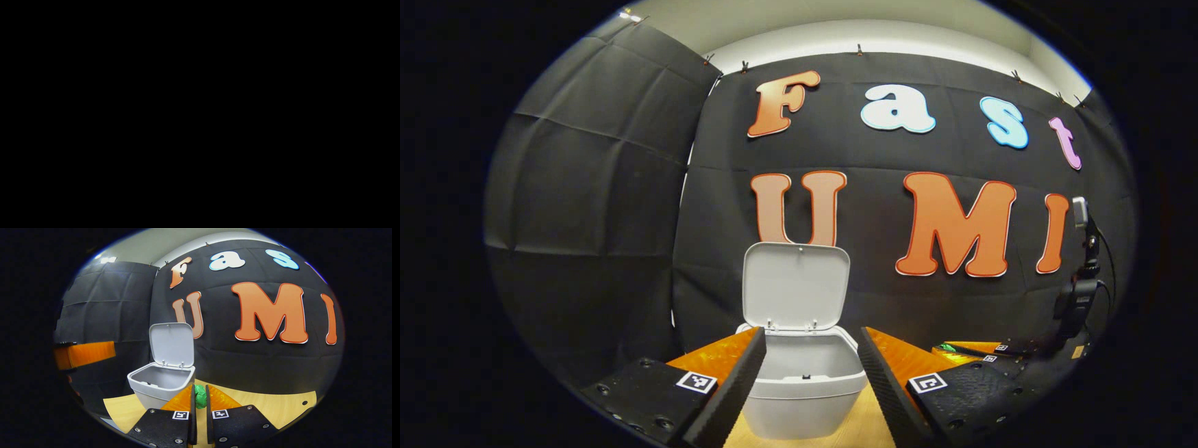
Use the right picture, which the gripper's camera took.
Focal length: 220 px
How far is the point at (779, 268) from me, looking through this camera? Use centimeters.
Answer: 43.3
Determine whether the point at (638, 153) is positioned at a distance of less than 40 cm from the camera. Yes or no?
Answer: No
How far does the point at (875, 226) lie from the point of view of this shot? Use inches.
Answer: 24.7
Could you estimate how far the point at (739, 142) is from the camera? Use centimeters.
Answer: 83.5
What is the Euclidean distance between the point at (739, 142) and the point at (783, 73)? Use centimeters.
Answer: 44.9
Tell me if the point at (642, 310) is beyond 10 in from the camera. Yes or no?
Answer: Yes
